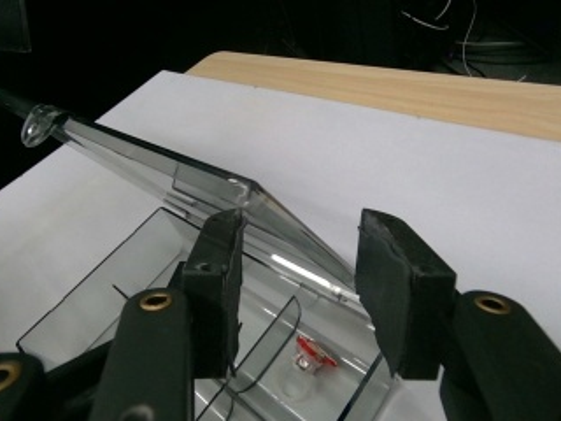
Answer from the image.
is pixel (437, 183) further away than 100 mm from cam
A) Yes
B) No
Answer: A) Yes
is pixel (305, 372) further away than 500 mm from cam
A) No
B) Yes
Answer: A) No
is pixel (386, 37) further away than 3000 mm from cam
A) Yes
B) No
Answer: B) No
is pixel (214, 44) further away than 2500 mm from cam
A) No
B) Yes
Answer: A) No
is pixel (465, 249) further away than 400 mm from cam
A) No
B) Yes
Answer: A) No
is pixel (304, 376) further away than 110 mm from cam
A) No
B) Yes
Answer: B) Yes
